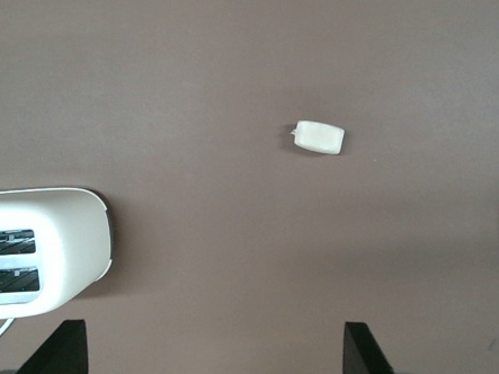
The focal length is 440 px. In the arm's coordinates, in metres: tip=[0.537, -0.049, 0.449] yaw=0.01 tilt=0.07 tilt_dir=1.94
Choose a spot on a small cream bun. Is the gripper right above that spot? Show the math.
Small cream bun: pixel (319, 136)
Going straight down, the gripper lands at: (243, 219)
Offset right in the picture ≈ 0.102 m
Offset up in the picture ≈ 0.110 m
Picture right, in the arm's axes = (cos(yaw), sin(yaw)) = (cos(0.01), sin(0.01)) = (1.000, 0.010)
Picture up, in the arm's axes = (-sin(yaw), cos(yaw)) = (-0.010, 1.000)
Move = offset right · picture right + offset up · picture up = 0.102 · (1.000, 0.010) + 0.110 · (-0.010, 1.000) = (0.101, 0.111) m
Target = tip + move = (0.537, -0.049) + (0.101, 0.111) = (0.638, 0.062) m
Distance to move = √(0.101² + 0.111²) = 0.150 m
Lined up (within 0.02 m)? 0.150 ≥ 0.02, so no
